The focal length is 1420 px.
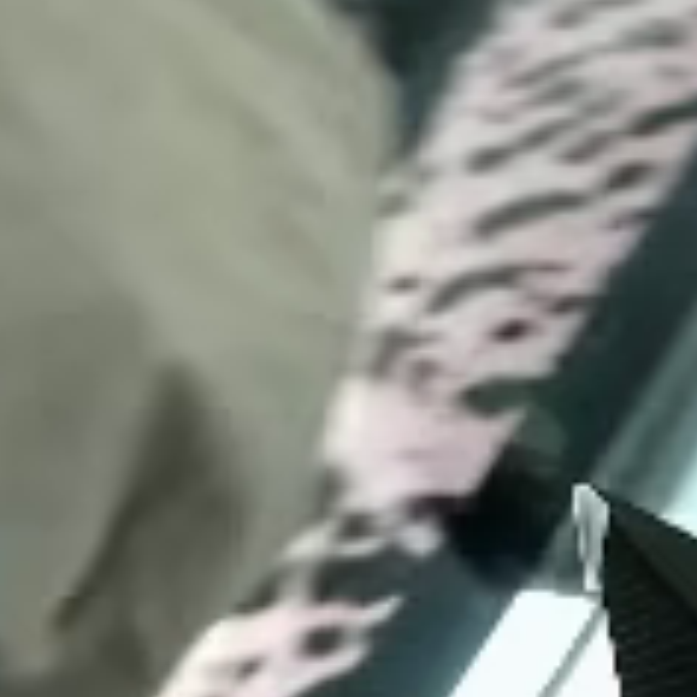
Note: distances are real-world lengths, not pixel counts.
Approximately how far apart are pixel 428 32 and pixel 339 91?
0.05 meters

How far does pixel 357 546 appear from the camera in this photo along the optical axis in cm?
49.9

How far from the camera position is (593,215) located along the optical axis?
57.2 cm

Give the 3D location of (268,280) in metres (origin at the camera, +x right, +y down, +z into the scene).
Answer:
(-0.026, -0.023, 0.469)

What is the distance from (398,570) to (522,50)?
0.21m

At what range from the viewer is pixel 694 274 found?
0.60 meters

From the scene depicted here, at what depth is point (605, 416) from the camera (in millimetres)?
572

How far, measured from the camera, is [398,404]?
511mm

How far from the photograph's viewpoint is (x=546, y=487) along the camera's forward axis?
55.2 cm

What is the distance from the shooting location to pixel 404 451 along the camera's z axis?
0.51 m

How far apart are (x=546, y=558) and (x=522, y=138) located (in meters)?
0.16

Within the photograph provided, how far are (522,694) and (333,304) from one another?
0.17m

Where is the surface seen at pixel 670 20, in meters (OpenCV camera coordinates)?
(0.135, -0.138, 0.603)

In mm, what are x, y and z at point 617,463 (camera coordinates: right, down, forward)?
(107, 46, 574)

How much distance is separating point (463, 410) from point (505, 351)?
0.03 meters

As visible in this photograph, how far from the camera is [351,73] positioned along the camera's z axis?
504mm

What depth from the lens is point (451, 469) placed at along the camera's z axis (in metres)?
0.53

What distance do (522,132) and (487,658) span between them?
0.659 feet
